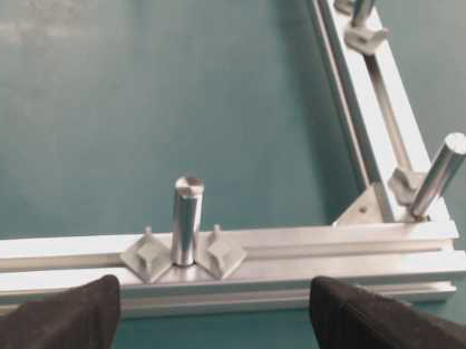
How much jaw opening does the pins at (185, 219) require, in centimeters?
1.1
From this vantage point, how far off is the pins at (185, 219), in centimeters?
30.0
